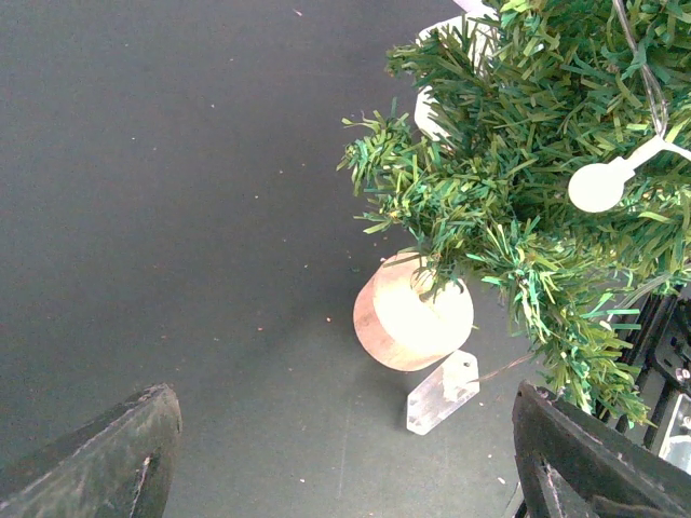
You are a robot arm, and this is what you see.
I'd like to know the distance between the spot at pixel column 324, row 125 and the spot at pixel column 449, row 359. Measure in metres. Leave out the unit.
0.305

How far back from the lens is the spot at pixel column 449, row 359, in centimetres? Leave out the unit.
32.0

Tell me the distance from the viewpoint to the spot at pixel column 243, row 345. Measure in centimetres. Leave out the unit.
34.4

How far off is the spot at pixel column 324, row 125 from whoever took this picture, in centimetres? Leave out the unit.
48.9

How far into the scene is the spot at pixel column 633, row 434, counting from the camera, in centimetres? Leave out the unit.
42.0

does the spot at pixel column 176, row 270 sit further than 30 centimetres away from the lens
Yes.

